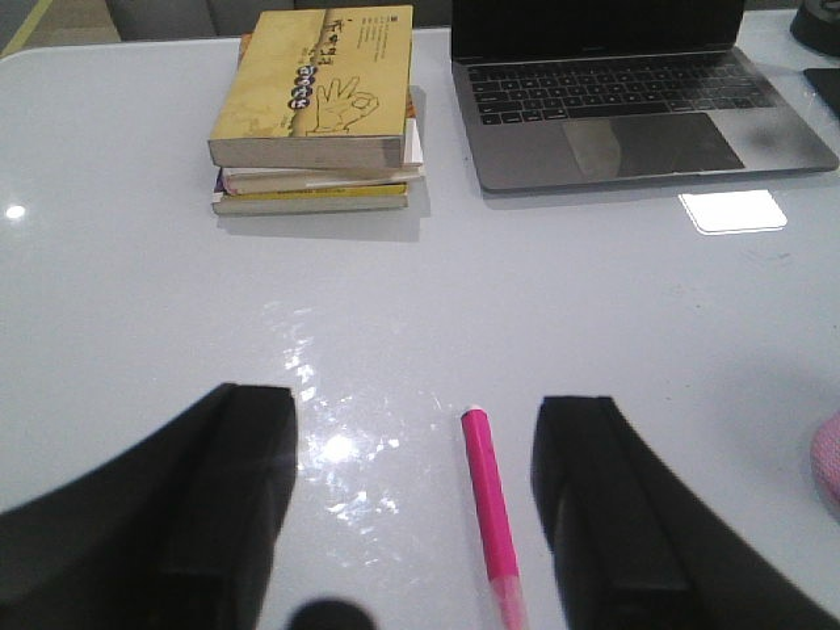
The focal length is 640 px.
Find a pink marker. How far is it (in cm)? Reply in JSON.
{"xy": [490, 507], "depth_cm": 33.3}
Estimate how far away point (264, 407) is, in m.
0.11
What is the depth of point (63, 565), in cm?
6.4
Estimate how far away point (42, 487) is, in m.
0.36
